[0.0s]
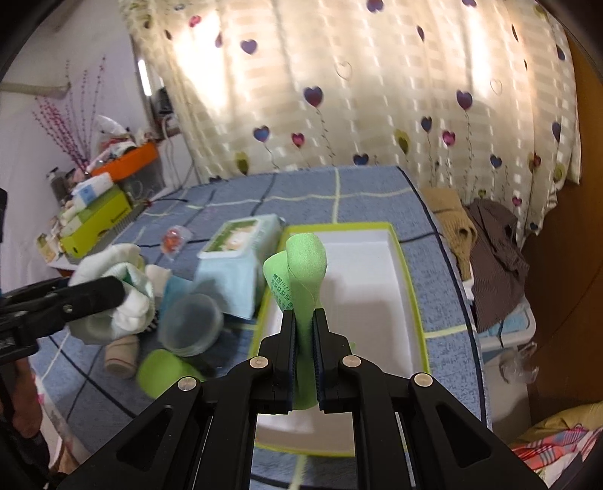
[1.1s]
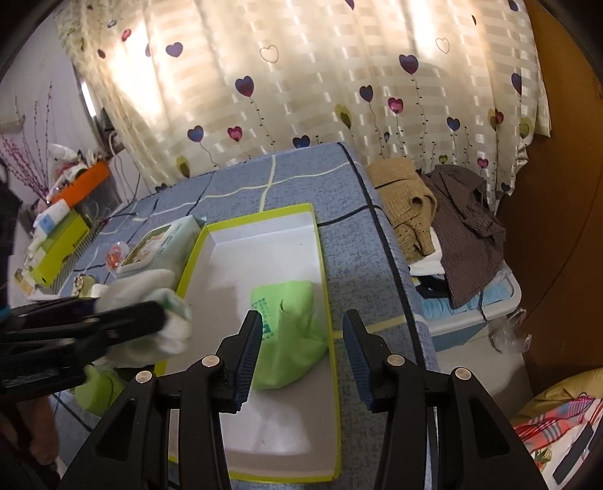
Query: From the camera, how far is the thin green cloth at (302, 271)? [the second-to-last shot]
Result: 0.125 meters
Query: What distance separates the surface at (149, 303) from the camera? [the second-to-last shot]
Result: 0.119 meters
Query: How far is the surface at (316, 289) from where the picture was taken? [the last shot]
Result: 0.226 meters
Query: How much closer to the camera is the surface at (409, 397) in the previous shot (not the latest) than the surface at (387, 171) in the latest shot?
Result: 0.432 meters
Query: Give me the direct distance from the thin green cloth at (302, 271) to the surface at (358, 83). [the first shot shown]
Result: 0.587 meters
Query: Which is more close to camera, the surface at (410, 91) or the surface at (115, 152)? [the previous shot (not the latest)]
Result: The surface at (410, 91)
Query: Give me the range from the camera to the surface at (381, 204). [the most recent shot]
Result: 0.294 meters
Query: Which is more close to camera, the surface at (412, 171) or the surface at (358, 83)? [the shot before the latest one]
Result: The surface at (358, 83)
